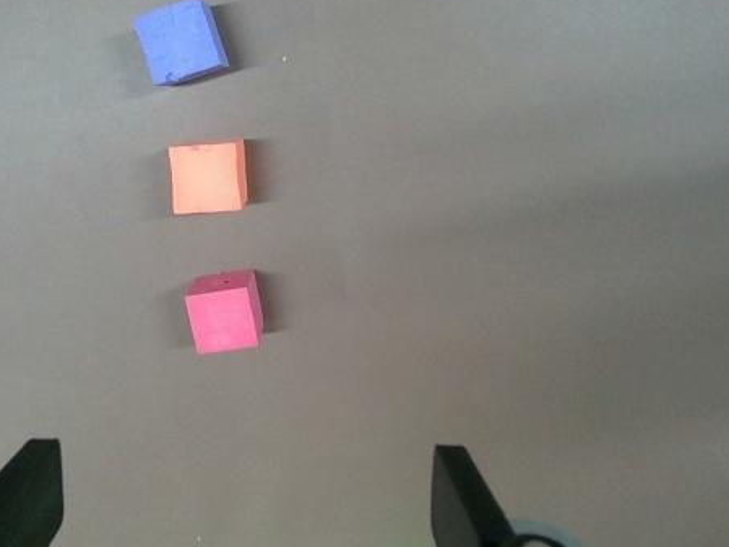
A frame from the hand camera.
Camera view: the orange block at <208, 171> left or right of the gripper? Left
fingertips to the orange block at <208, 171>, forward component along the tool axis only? 40 cm
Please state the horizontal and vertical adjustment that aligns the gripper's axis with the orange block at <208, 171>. 6 cm left; 9 cm up
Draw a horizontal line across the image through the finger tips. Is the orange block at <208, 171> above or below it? Above
